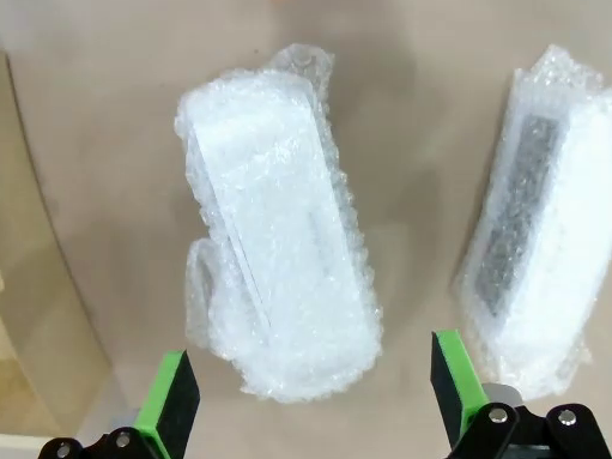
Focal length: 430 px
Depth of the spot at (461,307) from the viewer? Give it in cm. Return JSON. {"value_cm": 28.2}
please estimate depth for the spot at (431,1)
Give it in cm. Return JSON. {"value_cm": 21.6}
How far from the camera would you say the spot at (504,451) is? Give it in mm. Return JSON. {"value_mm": 84}
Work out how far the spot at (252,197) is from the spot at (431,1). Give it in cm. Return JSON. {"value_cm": 15.6}
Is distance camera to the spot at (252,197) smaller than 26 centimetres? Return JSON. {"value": true}
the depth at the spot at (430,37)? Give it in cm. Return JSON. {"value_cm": 22.3}
